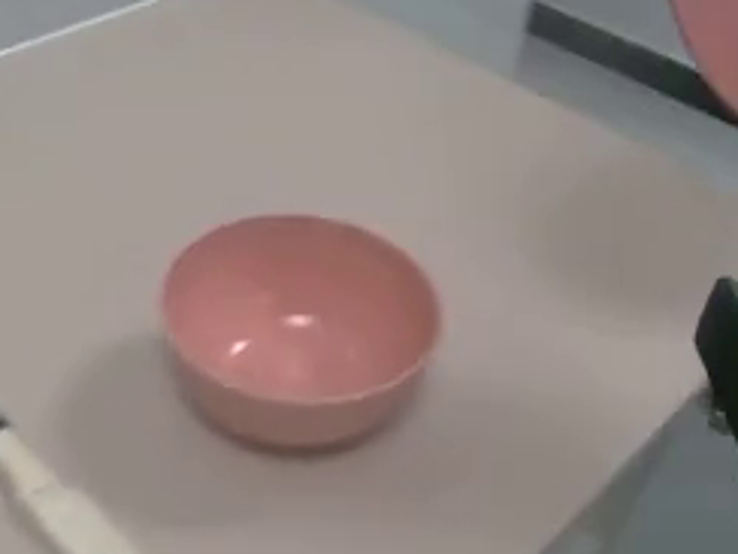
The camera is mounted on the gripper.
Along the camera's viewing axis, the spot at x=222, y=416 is 50.0 centimetres out.
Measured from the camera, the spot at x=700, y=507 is 86.6 centimetres away.
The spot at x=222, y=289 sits 55.2 centimetres from the camera.
